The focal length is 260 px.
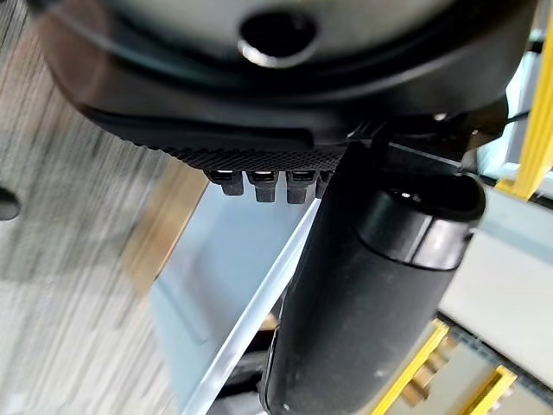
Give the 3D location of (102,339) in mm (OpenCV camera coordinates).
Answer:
(-518, 331, 725)

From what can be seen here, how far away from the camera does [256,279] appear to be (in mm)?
351

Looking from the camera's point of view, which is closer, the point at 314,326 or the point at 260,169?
the point at 314,326

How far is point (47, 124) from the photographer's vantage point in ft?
1.47

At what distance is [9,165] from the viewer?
1.450 feet

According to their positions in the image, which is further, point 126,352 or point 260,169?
point 126,352

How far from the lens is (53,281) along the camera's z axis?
57.6 cm

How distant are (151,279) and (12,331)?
347 millimetres

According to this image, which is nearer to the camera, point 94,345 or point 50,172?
point 50,172

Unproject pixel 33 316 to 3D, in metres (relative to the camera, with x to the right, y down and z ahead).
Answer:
(-0.576, 0.216, 0.582)

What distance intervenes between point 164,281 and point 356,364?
543mm

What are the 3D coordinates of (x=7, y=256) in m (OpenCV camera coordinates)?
(-0.549, 0.071, 0.501)

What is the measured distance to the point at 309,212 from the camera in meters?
0.32

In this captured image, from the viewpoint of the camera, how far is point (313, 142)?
0.06 m

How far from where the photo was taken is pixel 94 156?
1.684 feet

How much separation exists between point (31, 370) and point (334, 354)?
0.93m

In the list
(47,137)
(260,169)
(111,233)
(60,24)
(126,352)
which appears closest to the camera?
(60,24)

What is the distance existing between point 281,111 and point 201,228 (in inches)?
18.54

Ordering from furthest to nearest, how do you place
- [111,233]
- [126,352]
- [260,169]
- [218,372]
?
[126,352], [111,233], [218,372], [260,169]

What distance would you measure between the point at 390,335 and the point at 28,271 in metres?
0.74

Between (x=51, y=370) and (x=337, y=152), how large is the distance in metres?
0.96

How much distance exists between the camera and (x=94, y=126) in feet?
1.61

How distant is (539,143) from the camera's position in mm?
498
